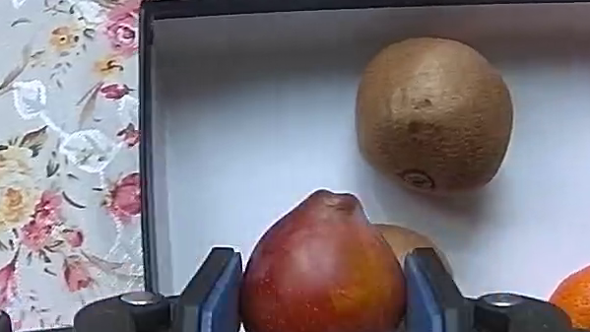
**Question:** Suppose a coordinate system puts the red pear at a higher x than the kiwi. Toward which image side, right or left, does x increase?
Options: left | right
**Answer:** left

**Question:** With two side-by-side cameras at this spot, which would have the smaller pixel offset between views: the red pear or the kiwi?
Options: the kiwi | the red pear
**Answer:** the kiwi

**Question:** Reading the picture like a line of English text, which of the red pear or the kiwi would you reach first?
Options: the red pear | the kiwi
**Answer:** the red pear

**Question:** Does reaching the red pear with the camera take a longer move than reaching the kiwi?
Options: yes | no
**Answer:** no

